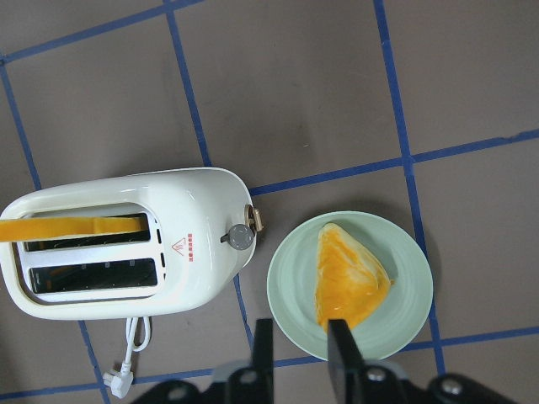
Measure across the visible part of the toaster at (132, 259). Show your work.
Actual size ≈ 13.0 cm
Edges: (122, 177), (140, 316)
Size in pixels = √((140 - 122)² + (316 - 177)²) = 140 px
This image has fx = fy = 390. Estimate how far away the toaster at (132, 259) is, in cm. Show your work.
Depth = focal length · actual size / size in pixels = 390 · 13.0 / 140 = 36.2 cm
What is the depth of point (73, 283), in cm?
39.3
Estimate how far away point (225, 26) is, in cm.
46.4
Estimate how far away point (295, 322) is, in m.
0.51
